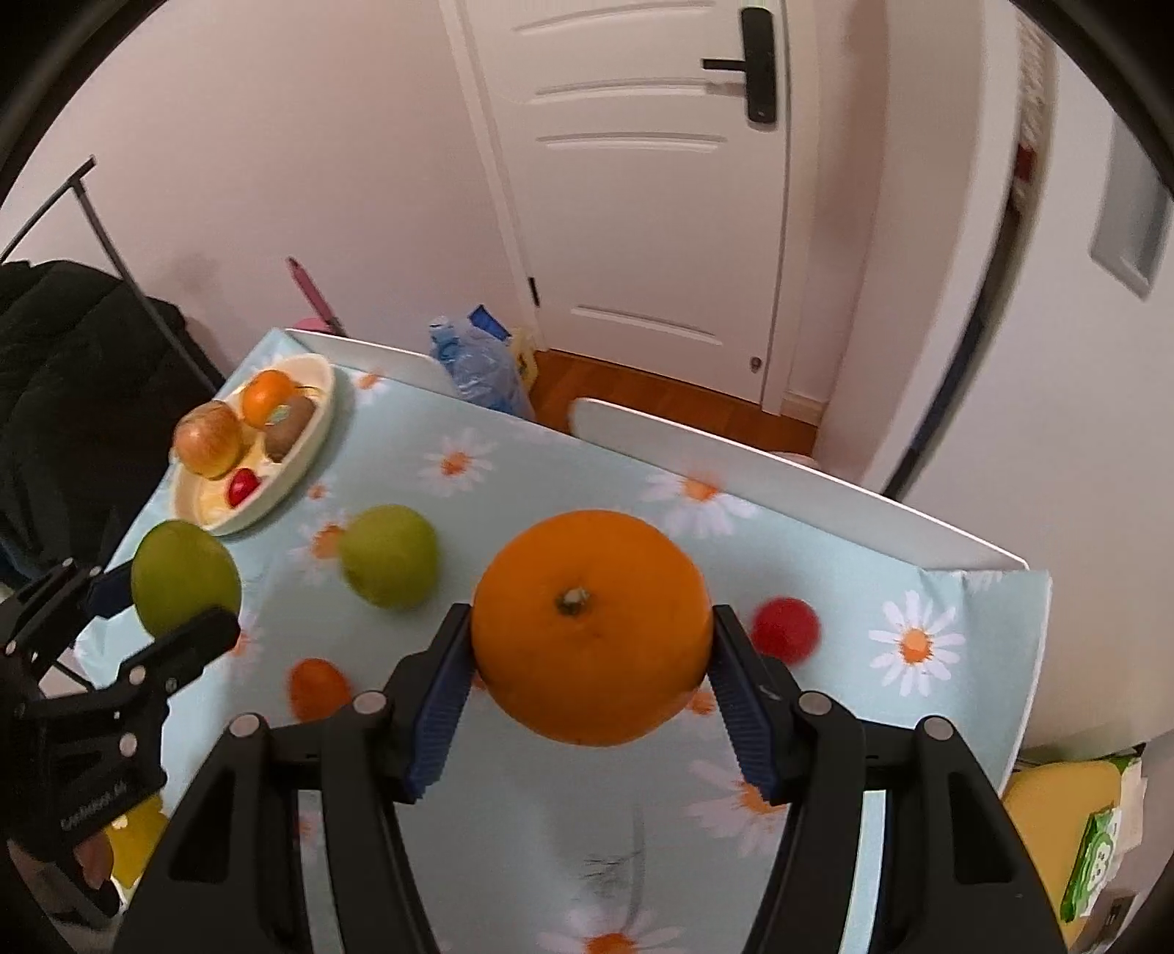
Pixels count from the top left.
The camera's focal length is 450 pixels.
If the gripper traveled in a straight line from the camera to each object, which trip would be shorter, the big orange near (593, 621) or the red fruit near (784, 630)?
the big orange
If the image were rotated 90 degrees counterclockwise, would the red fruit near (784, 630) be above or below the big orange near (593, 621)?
above
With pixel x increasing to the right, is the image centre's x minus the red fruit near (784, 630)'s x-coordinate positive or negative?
negative
